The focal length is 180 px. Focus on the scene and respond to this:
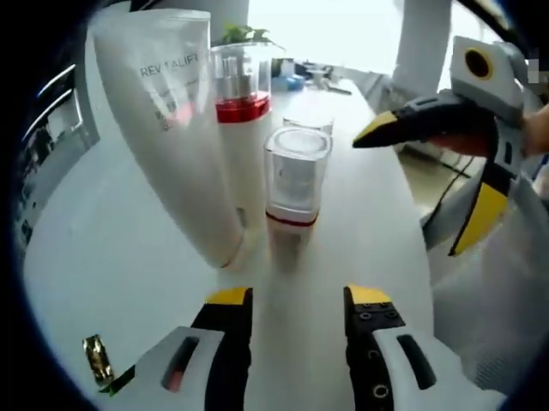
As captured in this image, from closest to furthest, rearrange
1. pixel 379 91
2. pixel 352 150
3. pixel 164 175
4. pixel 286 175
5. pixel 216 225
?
pixel 164 175, pixel 286 175, pixel 216 225, pixel 352 150, pixel 379 91

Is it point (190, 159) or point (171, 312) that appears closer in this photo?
point (190, 159)

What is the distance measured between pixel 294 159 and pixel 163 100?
5.5cm

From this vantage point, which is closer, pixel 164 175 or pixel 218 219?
pixel 164 175

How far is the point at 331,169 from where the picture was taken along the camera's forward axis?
0.264 m

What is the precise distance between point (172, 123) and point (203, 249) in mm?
76

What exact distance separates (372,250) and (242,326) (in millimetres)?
154

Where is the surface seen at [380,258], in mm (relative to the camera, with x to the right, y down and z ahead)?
(93, 50, 171)

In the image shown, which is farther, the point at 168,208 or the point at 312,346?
the point at 312,346

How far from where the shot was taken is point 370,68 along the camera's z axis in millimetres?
1418

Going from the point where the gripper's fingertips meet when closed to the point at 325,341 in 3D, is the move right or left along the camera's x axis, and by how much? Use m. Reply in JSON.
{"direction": "right", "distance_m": 0.030}

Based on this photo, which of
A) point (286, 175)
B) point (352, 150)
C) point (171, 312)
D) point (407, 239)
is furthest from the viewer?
point (352, 150)

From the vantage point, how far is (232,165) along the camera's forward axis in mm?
109

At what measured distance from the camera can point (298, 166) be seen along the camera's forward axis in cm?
7.1

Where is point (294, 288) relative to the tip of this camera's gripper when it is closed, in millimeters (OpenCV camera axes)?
(5, 18, 24)

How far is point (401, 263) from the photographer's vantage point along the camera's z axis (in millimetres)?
166

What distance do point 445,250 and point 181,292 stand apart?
1.024 ft

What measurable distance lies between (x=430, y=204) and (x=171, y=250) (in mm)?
1622

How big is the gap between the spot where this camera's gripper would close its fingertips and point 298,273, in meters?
0.035

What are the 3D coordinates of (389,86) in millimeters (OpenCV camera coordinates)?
(1013, -1293, 1369)

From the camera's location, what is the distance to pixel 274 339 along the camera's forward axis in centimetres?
11.7

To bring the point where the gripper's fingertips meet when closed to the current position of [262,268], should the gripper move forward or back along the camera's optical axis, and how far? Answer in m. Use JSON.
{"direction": "forward", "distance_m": 0.034}

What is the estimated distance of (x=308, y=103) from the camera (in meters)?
0.514

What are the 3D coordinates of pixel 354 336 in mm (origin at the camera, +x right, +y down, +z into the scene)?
(28, 56, 64)

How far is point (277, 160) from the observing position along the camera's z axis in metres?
0.072

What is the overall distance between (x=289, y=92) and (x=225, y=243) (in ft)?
2.334

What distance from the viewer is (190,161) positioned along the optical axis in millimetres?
63
